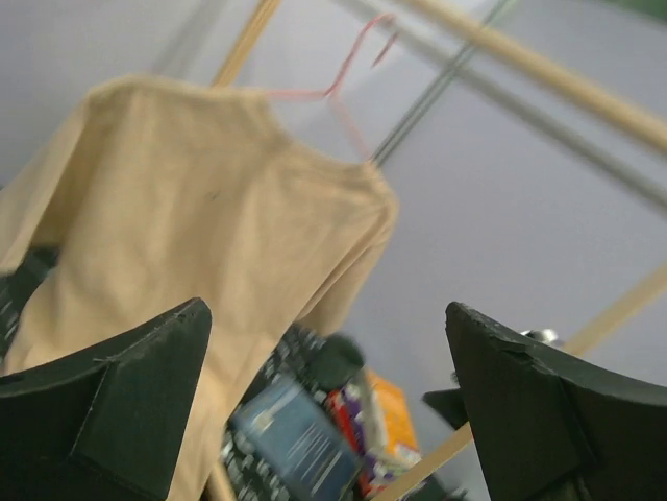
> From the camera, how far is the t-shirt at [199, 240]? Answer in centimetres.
51.1 centimetres
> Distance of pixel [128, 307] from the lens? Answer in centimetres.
50.5 centimetres
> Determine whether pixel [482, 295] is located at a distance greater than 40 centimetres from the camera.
yes
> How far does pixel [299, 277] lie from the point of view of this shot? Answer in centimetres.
60.9 centimetres
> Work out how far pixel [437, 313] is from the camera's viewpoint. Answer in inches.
38.4 inches
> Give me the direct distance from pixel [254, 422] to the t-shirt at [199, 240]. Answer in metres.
0.304 metres
